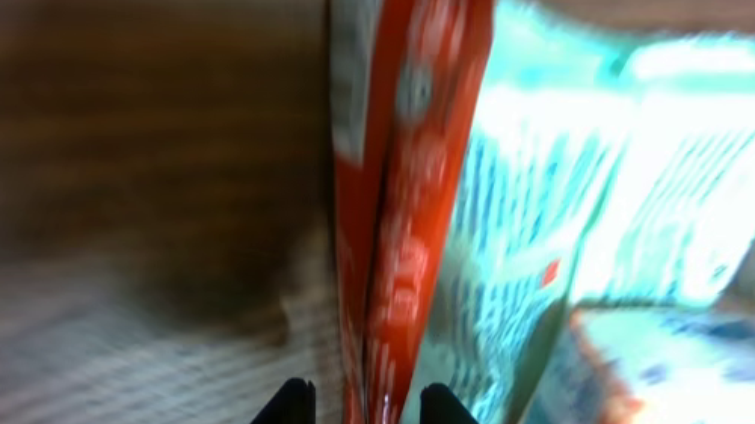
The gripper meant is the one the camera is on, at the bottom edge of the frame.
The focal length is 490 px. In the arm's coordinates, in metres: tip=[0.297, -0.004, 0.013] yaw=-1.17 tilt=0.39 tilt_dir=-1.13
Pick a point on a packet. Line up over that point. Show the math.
Packet: at (693, 409)
Where the gripper would land: (338, 347)
Gap right in the image ≈ 0.047 m
Gap up in the image ≈ 0.008 m, ignoring height (the point only appears below the landing spot because of the viewpoint)
Image right, in the arm's axes = (cos(yaw), sin(yaw)) = (cos(-1.17), sin(-1.17)) = (0.390, -0.921)
Image up, in the arm's axes = (-sin(yaw), cos(yaw)) = (0.921, 0.390)
Move = gap right · image right + gap up · image up = 0.047 · (0.390, -0.921) + 0.008 · (0.921, 0.390) = (0.026, -0.040) m
Goal = tip + move = (0.297, -0.004) + (0.026, -0.040) = (0.323, -0.044) m
Distance to move = √(0.026² + (-0.040)²) = 0.048 m
Already lined up (within 0.02 m)? 0.048 ≥ 0.02, so no
